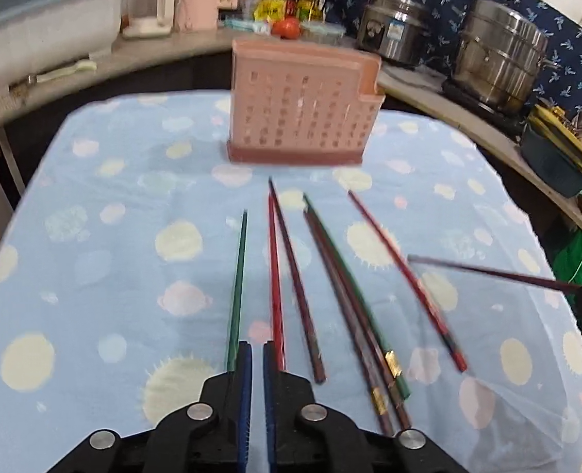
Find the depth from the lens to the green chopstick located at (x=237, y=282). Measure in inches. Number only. 10.6
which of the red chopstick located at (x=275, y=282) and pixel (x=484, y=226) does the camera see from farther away pixel (x=484, y=226)
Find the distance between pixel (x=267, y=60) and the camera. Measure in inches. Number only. 11.7
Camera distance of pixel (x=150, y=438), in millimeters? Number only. 60
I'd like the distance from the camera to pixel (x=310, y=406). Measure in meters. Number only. 0.078
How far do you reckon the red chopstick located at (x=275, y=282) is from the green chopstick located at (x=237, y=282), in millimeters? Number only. 33
